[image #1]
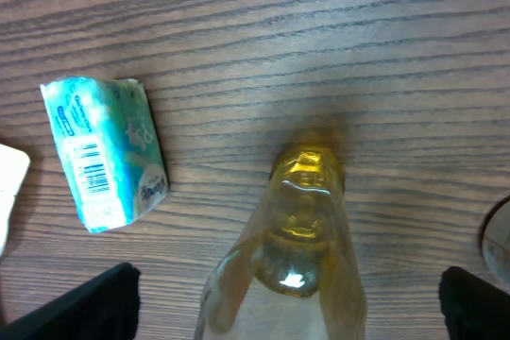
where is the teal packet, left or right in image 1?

left

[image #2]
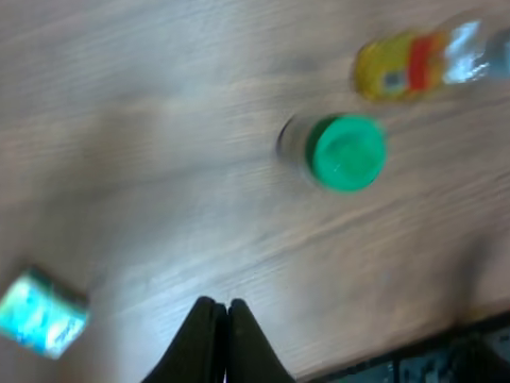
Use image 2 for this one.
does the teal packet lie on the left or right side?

left

